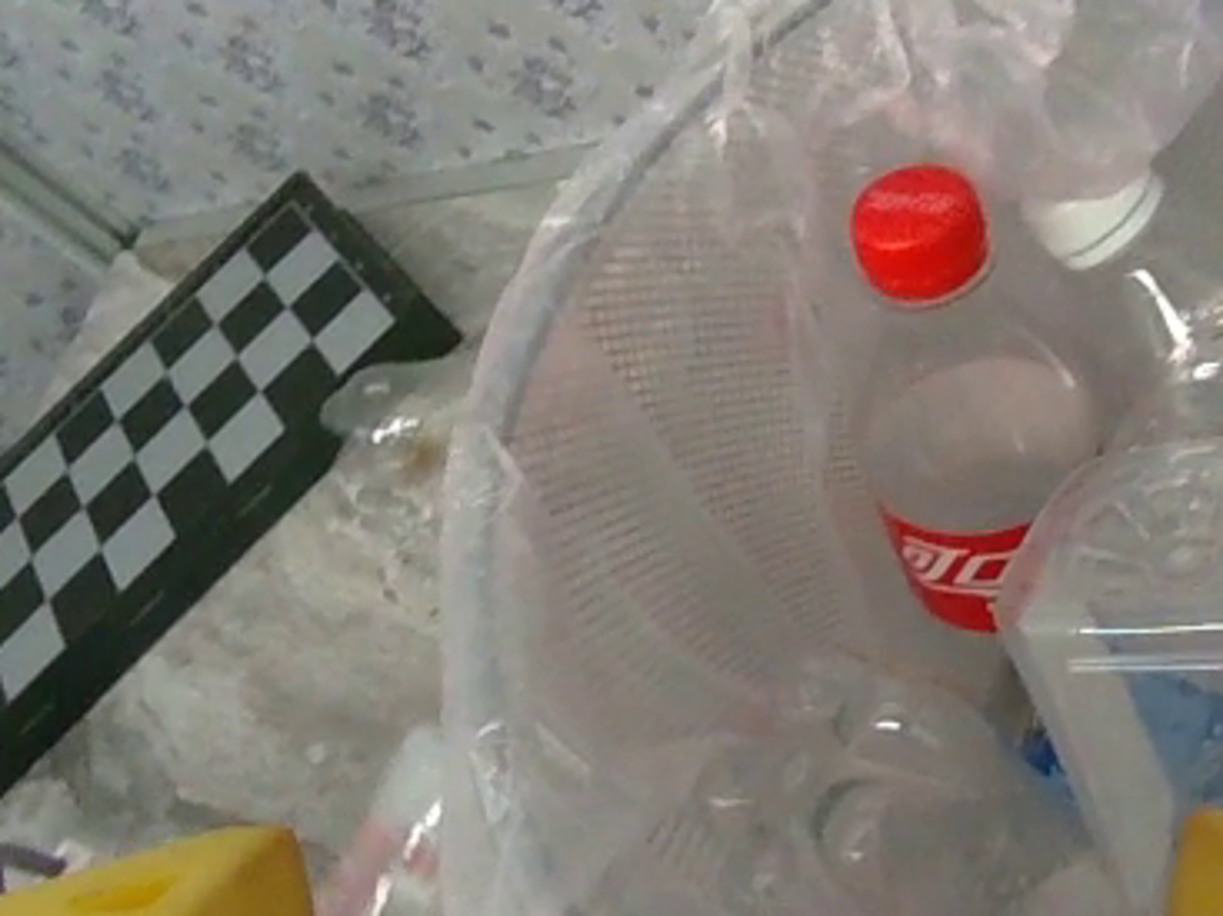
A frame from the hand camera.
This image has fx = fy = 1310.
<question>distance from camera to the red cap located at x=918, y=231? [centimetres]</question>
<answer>28.7 centimetres</answer>
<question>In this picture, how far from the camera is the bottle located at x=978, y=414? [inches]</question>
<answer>12.7 inches</answer>
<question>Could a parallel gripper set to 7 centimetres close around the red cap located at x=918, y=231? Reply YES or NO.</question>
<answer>YES</answer>
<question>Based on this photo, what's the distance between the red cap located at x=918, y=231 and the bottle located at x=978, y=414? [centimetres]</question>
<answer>5.8 centimetres</answer>
